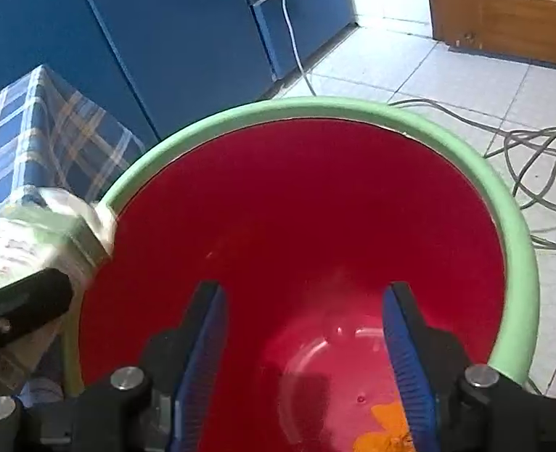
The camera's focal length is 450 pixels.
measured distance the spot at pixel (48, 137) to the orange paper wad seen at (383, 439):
37.6 centimetres
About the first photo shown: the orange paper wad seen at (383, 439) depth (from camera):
33.1 centimetres
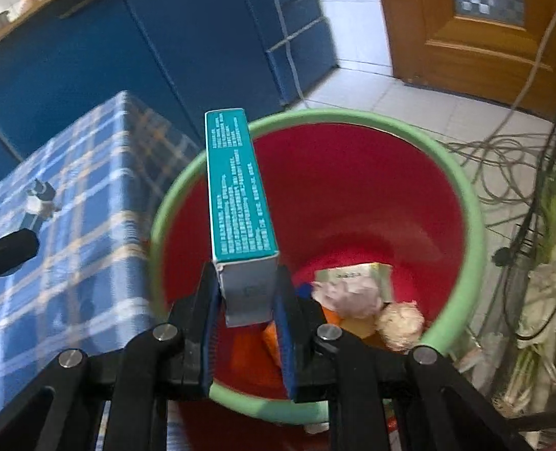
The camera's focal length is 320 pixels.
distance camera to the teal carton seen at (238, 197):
10.9 centimetres
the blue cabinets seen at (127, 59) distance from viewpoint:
67.1 centimetres
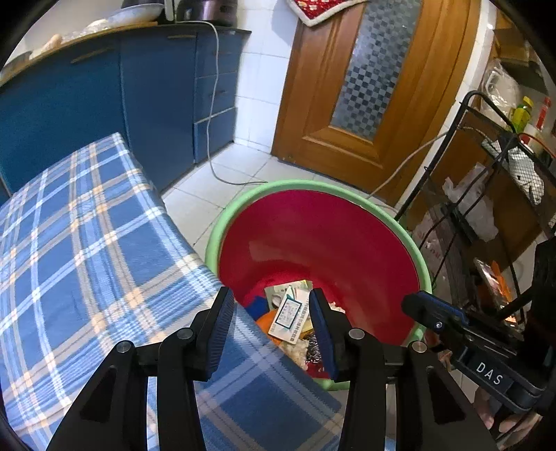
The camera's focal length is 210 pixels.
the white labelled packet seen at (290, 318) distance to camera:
33.0 centimetres
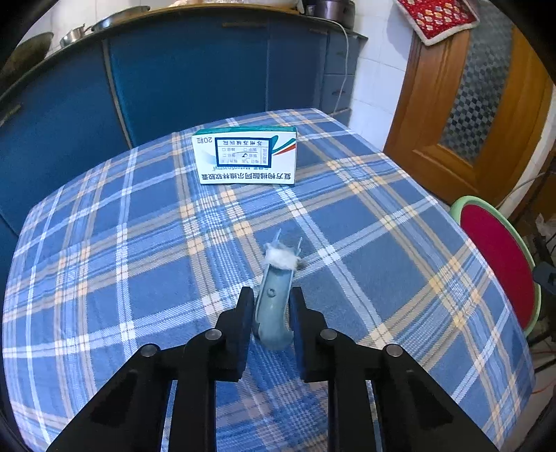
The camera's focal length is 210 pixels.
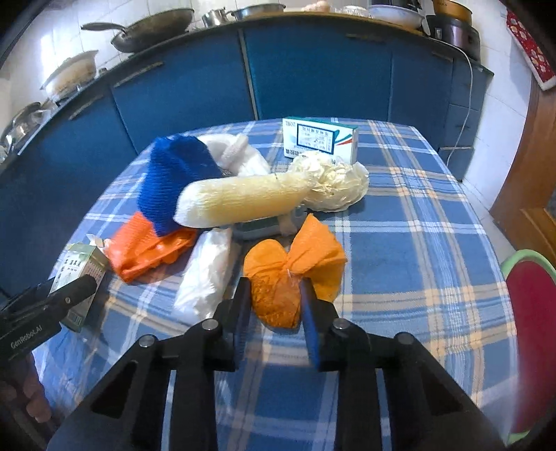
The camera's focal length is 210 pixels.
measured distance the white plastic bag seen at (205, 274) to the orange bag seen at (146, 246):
7.2 centimetres
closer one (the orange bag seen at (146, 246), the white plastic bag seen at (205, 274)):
the white plastic bag
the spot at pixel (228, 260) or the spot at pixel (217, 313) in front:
the spot at pixel (217, 313)
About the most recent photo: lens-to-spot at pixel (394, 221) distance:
16.5 centimetres
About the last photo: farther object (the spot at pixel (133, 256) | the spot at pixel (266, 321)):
the spot at pixel (133, 256)
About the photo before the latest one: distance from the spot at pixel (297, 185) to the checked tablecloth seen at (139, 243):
14.7 centimetres
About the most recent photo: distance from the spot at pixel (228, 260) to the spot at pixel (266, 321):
4.7 centimetres
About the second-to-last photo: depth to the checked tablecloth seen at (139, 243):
15.1 centimetres
